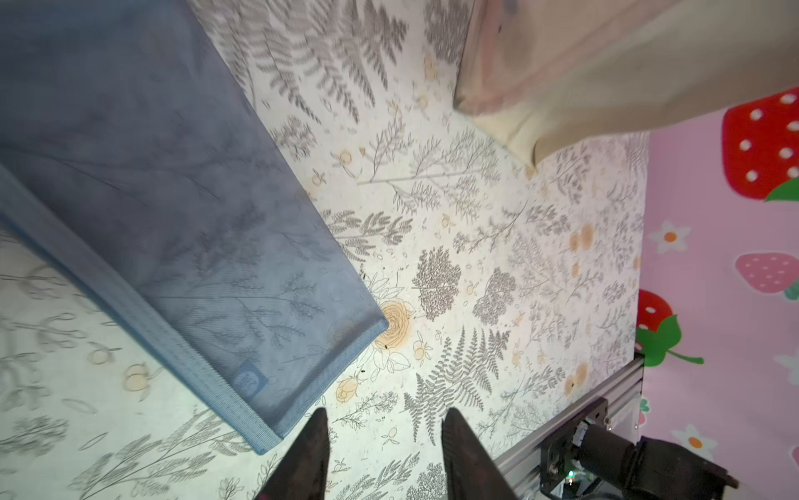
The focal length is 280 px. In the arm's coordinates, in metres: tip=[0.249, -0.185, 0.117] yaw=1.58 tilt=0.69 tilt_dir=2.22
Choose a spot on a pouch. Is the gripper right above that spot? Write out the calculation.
Pouch: at (172, 217)
Where the gripper would land: (298, 328)
Error right in the picture ≈ -0.063 m
Error up in the picture ≈ 0.068 m
Picture right, in the arm's axes = (cos(yaw), sin(yaw)) = (cos(1.58), sin(1.58)) = (-0.009, 1.000)
Picture up, in the arm's axes = (-sin(yaw), cos(yaw)) = (-1.000, -0.009)
Move = error right · picture right + error up · picture up = -0.063 · (-0.009, 1.000) + 0.068 · (-1.000, -0.009) = (-0.067, -0.064) m
New position = tip + move = (0.249, -0.185) + (-0.067, -0.064) = (0.182, -0.249) m
Distance to move = √((-0.067)² + (-0.064)²) = 0.093 m
Lined up (within 0.02 m)? 0.093 ≥ 0.02, so no
